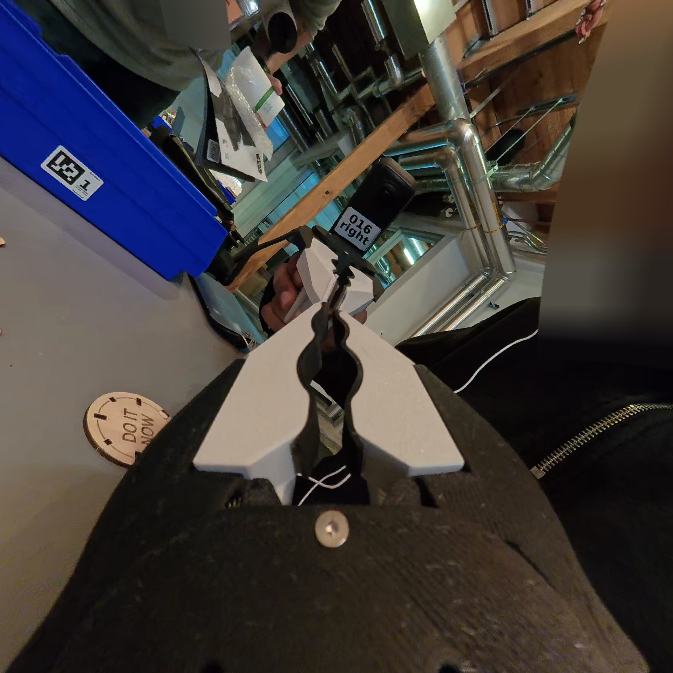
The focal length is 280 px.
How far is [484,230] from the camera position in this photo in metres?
2.751

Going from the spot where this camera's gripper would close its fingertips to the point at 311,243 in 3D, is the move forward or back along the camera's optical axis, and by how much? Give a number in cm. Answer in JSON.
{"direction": "forward", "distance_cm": 6.0}

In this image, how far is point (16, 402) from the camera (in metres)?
0.126

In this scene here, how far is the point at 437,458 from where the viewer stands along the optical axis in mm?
66

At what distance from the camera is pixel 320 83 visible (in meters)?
3.821

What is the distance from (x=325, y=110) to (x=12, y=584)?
18.747ft

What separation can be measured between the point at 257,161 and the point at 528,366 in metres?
0.802

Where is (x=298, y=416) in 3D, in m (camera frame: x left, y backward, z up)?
(0.010, -0.076, -0.022)

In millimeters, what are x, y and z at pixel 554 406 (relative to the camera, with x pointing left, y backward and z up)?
(-180, -233, -58)

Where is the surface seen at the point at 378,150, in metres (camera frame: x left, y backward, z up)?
(-0.398, -2.682, 1.766)

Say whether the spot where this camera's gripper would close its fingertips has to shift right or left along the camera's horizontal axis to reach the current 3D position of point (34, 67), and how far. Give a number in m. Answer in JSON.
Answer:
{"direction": "left", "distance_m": 0.258}

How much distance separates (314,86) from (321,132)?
0.714 meters

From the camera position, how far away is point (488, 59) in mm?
2227

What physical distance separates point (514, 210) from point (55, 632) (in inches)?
153.45

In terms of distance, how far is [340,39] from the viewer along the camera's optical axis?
3.322m

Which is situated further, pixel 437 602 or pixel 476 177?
pixel 476 177

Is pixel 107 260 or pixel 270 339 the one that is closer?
pixel 270 339

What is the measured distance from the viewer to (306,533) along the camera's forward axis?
1.94 inches

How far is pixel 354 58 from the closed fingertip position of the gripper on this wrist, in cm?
459.6

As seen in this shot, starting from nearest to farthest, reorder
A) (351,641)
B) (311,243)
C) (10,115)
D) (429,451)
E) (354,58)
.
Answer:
1. (351,641)
2. (429,451)
3. (311,243)
4. (10,115)
5. (354,58)

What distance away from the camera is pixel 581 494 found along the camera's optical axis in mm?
179

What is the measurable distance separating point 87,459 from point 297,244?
0.575ft

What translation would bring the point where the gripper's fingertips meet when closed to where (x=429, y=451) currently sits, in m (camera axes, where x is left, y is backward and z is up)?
(-0.022, 0.085, -0.042)

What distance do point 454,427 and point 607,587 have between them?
0.166 metres

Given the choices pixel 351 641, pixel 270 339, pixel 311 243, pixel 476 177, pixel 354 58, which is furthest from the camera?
pixel 354 58

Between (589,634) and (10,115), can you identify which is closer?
(589,634)

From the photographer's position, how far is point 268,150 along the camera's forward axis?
74.8cm
